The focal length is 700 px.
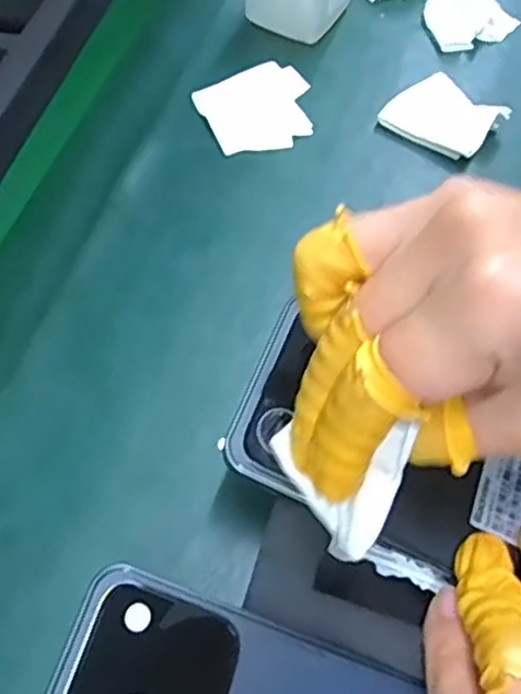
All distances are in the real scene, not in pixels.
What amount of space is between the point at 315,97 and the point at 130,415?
21.4 cm

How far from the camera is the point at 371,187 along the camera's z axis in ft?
1.197

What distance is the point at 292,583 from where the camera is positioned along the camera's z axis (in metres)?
0.243

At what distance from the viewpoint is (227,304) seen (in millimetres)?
326

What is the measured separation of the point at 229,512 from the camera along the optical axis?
0.905 feet

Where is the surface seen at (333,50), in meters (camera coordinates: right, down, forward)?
(0.044, -0.179, 0.412)

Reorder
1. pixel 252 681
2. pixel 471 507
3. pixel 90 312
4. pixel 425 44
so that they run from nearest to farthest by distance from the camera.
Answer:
pixel 252 681 < pixel 471 507 < pixel 90 312 < pixel 425 44

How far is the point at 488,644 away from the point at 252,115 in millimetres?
283

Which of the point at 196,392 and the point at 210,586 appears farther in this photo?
the point at 196,392

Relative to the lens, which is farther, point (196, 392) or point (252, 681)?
point (196, 392)

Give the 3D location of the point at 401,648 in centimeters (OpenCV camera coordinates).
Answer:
(4.4, 9.4, 23.3)

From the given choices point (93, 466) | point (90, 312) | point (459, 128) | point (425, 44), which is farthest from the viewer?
point (425, 44)

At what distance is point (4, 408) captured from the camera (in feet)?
0.995

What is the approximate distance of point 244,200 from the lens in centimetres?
35.7

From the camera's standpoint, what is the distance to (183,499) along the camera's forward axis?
0.283 metres

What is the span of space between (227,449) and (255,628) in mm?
57

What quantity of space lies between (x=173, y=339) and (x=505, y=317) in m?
0.175

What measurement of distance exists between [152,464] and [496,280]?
170 mm

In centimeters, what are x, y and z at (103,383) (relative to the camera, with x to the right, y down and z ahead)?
(-7.0, 1.6, 30.9)

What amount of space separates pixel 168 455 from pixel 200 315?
2.63 inches

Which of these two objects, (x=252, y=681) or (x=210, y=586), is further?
(x=210, y=586)

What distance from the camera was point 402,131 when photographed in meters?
0.377

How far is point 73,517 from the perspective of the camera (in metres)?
0.281
